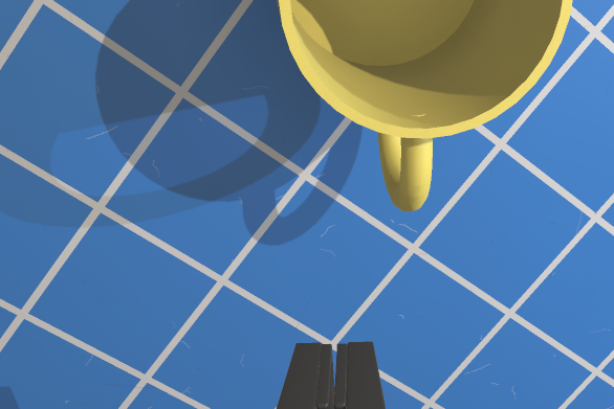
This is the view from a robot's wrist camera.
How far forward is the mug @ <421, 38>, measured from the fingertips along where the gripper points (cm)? 16.3 cm
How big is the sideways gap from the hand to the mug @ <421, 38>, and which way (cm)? 2.7 cm right
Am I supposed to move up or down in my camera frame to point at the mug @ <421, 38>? up
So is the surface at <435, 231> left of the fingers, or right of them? right
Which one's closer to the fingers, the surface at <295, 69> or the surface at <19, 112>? the surface at <295, 69>
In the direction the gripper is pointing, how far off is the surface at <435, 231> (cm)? 15.6 cm
